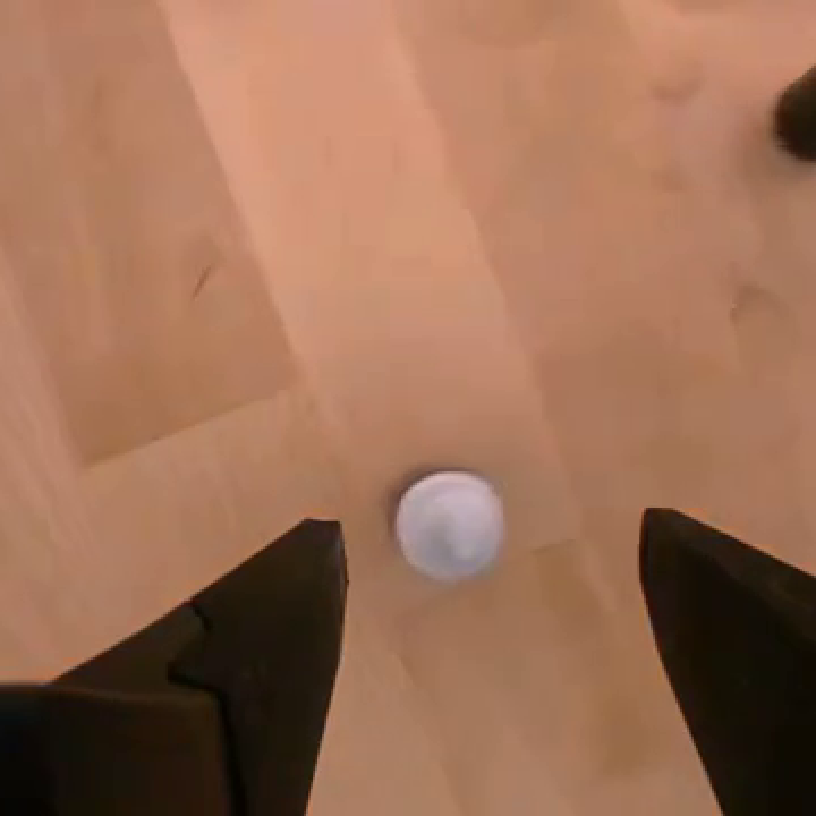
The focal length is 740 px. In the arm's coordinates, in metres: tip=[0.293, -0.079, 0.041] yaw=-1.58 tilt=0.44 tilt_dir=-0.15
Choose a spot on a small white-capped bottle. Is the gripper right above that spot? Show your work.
Small white-capped bottle: pixel (449, 527)
Spot straight below the gripper: (494, 535)
Gap right in the picture ≈ -0.007 m
Gap up in the picture ≈ 0.002 m
Picture right, in the arm's axes = (cos(yaw), sin(yaw)) = (cos(-1.58), sin(-1.58)) = (-0.009, -1.000)
Picture up, in the arm's axes = (-sin(yaw), cos(yaw)) = (1.000, -0.009)
Move = gap right * picture right + gap up * picture up = -0.007 * (-0.009, -1.000) + 0.002 * (1.000, -0.009) = (0.002, 0.007) m
Goal = tip + move = (0.293, -0.079) + (0.002, 0.007) = (0.295, -0.072) m
Length of the move = sqrt(0.002^2 + 0.007^2) = 0.007 m
Lined up (within 0.02 m)? 0.007 < 0.02, so yes
